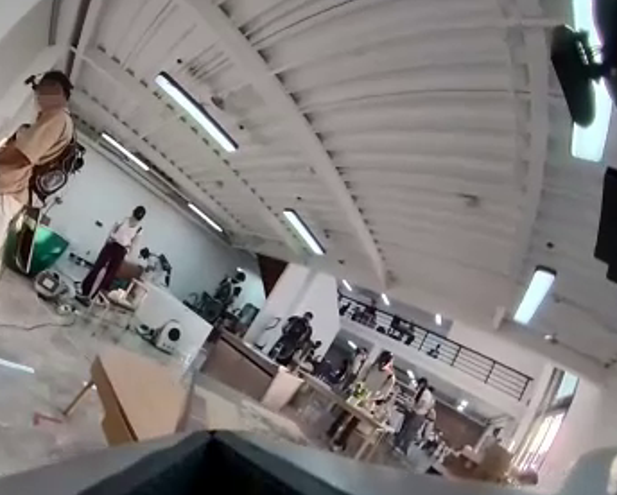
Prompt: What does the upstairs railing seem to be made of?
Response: The railing seems to be made of dark metal.

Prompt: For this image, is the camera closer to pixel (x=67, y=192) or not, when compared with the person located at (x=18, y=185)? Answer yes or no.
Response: No.

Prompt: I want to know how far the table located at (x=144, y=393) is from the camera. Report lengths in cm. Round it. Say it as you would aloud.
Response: Eighty-three centimetres.

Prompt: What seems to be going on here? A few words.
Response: People working at tables

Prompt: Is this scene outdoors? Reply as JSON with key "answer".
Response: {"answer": "no"}

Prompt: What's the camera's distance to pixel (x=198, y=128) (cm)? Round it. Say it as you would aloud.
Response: Three hundred thirty-eight centimetres.

